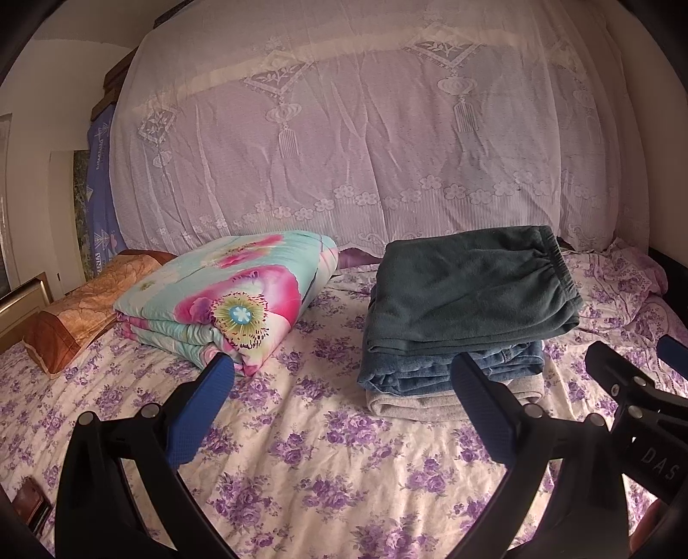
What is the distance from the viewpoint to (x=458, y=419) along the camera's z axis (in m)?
0.28

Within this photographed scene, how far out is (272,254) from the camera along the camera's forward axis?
1.814 feet

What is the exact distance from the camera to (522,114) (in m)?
0.42

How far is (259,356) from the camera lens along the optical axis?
370mm

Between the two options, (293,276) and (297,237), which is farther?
(297,237)

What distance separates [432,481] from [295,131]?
2.484ft

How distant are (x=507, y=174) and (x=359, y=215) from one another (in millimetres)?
391

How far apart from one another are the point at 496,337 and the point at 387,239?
1.550ft

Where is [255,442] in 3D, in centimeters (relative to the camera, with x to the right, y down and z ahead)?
(-10.6, 19.6, 26.8)

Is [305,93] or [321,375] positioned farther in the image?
[305,93]

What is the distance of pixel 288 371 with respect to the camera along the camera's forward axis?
39.4cm

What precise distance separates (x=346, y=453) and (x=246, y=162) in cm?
72.1

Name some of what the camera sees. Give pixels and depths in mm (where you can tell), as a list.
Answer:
- grey garment (426, 402): 289 mm
- floral bed sheet (344, 452): 262 mm
- folded floral quilt (232, 293): 407 mm
- brown pillow (82, 305)

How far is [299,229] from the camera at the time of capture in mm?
722

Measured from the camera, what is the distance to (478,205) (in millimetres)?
542

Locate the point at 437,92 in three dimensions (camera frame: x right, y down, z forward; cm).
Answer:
(23.2, -45.9, 48.9)

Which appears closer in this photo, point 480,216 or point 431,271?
point 431,271

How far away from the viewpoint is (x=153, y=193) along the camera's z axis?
72.1 cm
